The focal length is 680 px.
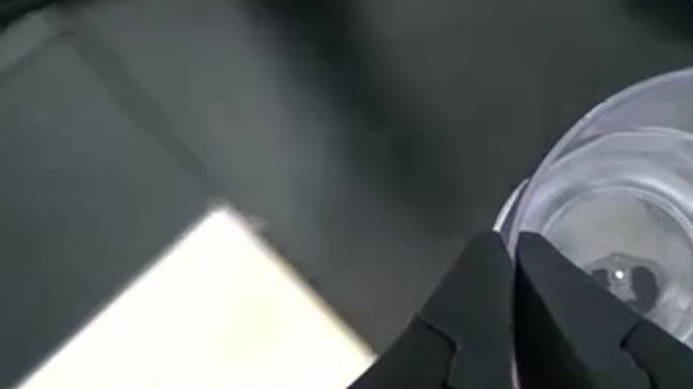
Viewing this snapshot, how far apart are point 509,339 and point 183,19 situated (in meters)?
0.369

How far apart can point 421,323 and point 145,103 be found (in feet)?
1.114

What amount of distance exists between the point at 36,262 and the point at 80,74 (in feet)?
0.352

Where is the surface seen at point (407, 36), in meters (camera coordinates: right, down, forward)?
(0.035, -0.089, 0.375)

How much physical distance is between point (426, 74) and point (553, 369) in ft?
0.997

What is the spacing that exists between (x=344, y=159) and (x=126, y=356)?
136 mm

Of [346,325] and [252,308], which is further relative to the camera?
[346,325]

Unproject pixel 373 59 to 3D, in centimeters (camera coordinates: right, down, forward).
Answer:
(1.6, -7.5, 37.4)

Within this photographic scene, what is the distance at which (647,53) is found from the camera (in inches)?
13.68

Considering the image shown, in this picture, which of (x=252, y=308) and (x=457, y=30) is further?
(x=457, y=30)

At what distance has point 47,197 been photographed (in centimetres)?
37.7

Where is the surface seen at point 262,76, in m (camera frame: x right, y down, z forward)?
(-0.045, -0.066, 0.381)

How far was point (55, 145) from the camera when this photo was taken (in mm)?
387

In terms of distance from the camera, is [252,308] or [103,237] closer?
[252,308]

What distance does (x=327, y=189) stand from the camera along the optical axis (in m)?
0.353

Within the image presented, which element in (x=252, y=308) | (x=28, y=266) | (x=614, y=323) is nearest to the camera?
(x=614, y=323)

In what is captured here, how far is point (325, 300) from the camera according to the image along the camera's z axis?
333mm

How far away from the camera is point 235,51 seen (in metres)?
0.389

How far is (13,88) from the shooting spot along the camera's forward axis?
0.404 m

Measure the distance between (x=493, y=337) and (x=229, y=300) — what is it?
0.770 ft

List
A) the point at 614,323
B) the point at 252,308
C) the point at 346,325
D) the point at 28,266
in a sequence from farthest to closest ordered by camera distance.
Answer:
the point at 28,266
the point at 346,325
the point at 252,308
the point at 614,323

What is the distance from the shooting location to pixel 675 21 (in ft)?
1.151

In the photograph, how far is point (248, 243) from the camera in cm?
30.2
